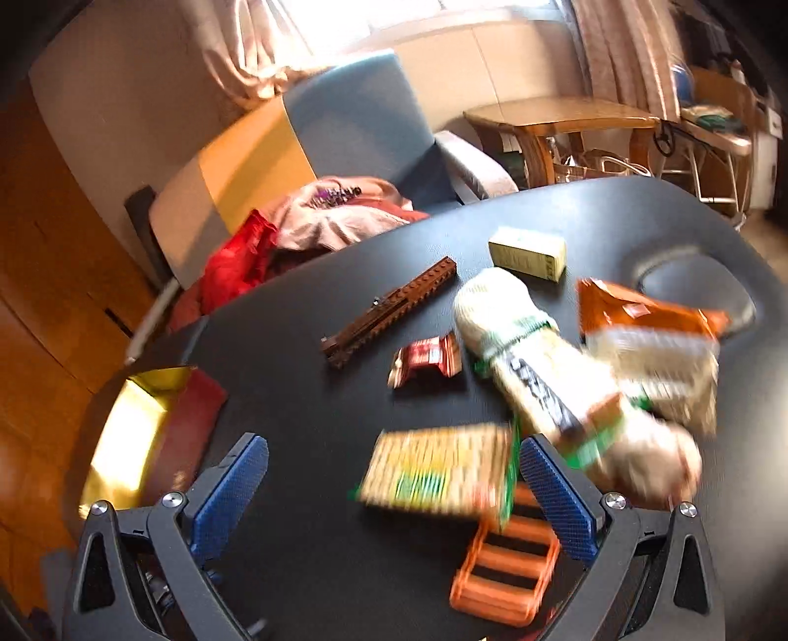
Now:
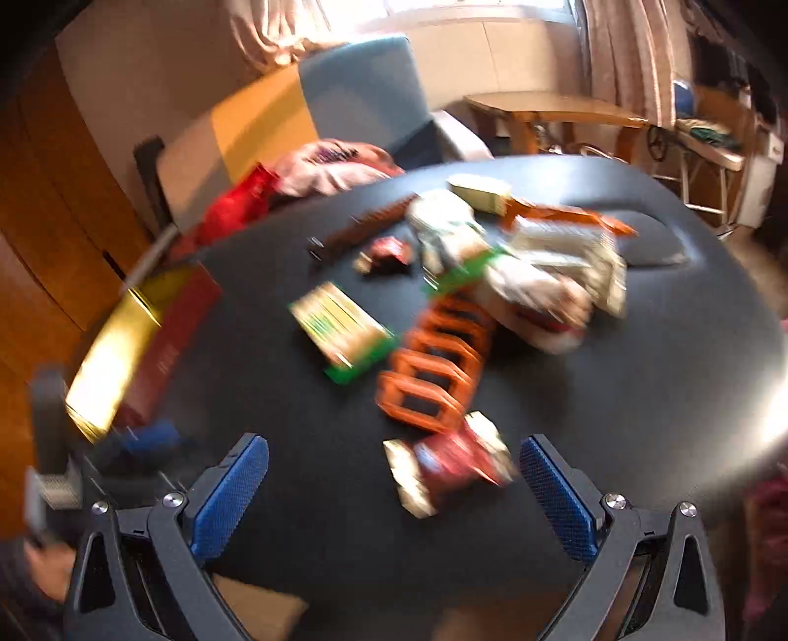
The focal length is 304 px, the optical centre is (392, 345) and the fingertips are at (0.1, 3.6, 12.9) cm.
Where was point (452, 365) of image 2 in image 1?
[537, 560]
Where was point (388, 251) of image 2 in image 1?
[426, 358]
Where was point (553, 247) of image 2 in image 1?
[652, 367]
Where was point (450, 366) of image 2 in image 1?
[535, 562]
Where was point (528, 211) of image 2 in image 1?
[614, 307]
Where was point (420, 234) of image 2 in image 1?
[482, 346]
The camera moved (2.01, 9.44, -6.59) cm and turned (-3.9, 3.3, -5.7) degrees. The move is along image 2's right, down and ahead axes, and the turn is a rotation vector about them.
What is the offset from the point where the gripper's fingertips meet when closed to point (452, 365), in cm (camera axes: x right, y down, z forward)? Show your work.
Same point in image 1: (537, 560)
Lens distortion: too large to triangulate
Depth by eye ≈ 20.0 cm
Right of the camera = (x - centre x) * depth / focal length = (452 - 392) * 20.0 / 304 = 3.9 cm
Down from the camera = (y - centre y) * depth / focal length = (365 - 345) * 20.0 / 304 = 1.3 cm
From the fingertips = (right, down, depth) - fingertips = (3.9, 1.3, 20.0) - (0.1, 3.6, 12.9) = (3.8, -2.3, 7.1) cm
If I closed now, would that point be between the fingertips? no
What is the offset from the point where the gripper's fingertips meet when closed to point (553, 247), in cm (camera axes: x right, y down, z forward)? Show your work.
Same point in image 1: (652, 367)
Lens distortion: too large to triangulate
Depth by eye ≈ 19.8 cm
Right of the camera ≈ 12.1 cm
Down from the camera ≈ -7.4 cm
From the fingertips = (right, down, depth) - fingertips = (12.1, -7.4, 19.8) - (0.1, 3.6, 12.9) = (12.0, -11.0, 6.9) cm
If I closed now, would that point be between the fingertips? no
